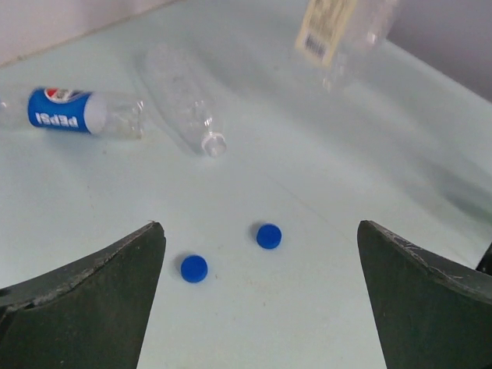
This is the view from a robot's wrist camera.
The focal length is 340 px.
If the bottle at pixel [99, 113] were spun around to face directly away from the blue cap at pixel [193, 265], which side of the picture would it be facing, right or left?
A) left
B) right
A)
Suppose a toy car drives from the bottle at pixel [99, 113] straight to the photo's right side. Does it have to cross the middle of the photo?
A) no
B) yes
B)
